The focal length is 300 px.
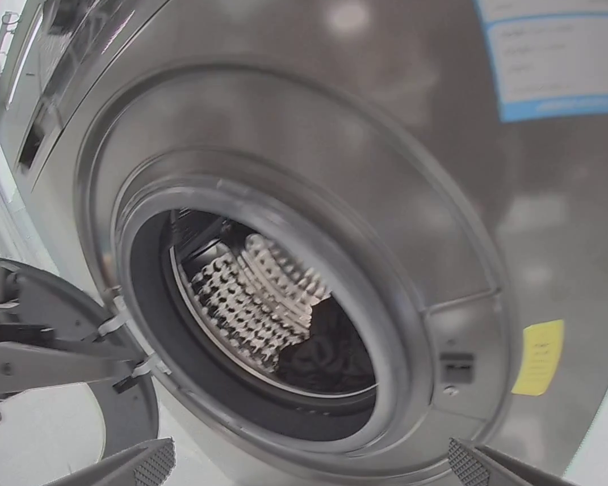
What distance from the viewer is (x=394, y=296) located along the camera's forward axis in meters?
0.165

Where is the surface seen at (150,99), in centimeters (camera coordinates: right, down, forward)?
(-9.8, -9.7, 17.4)

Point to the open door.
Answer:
(43,404)

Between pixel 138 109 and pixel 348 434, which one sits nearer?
pixel 138 109

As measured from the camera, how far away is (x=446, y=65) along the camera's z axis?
10.1cm

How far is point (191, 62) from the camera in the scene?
148 mm

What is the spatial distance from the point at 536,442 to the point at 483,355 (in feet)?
0.314

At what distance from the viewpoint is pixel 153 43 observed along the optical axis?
0.150 m

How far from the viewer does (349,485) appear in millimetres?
283

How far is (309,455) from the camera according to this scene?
0.297 m

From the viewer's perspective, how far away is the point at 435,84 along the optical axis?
10.6 centimetres

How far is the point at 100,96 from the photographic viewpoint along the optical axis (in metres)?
0.187

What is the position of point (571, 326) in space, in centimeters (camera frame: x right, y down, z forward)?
(13.5, 3.6, 11.2)

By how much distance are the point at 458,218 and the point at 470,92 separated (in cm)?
5.4

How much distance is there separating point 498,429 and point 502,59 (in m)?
0.217

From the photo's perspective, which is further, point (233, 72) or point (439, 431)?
point (439, 431)

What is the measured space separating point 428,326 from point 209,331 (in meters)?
0.342

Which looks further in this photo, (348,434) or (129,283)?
(129,283)
